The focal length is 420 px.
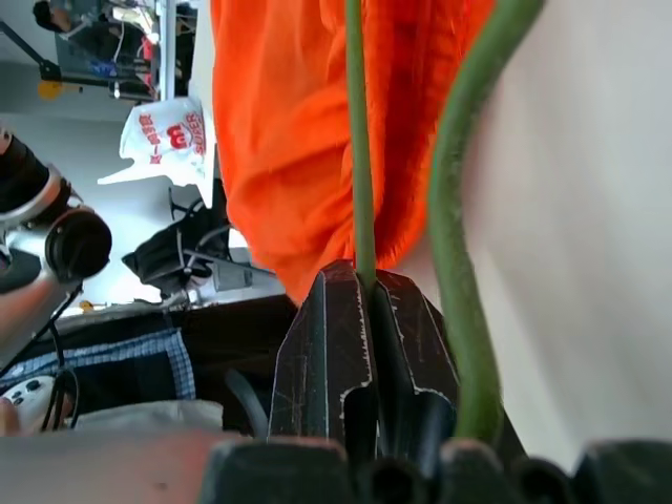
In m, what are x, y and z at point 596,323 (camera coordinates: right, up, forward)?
(0.077, -0.022, 0.119)

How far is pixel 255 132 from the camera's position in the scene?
0.216 metres

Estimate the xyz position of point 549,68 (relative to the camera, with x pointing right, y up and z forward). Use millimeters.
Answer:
(66, 55, 125)

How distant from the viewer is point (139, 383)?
1.991ft

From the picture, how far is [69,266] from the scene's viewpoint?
1.108ft

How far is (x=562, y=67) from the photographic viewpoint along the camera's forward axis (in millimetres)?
122

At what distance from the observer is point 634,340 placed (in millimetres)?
111

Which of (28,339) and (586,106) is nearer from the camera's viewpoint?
(586,106)

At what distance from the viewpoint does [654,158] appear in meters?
0.102

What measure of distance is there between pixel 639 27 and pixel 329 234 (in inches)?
4.38

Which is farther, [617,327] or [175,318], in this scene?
[175,318]

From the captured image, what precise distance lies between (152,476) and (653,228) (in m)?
0.266

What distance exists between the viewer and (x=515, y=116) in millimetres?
135

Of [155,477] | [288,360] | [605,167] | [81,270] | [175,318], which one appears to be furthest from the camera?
[175,318]

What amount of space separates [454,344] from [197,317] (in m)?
0.727

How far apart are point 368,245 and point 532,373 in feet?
0.297

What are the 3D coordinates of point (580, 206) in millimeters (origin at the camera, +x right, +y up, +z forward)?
(73, 13, 120)

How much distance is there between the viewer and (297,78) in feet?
0.602

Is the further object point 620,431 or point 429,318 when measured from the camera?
point 620,431

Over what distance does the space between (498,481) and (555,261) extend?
98mm

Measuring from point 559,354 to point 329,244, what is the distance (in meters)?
0.088

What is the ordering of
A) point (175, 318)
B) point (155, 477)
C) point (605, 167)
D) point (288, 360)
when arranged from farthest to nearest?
point (175, 318), point (155, 477), point (605, 167), point (288, 360)

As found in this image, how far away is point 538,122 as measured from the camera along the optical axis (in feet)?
0.426
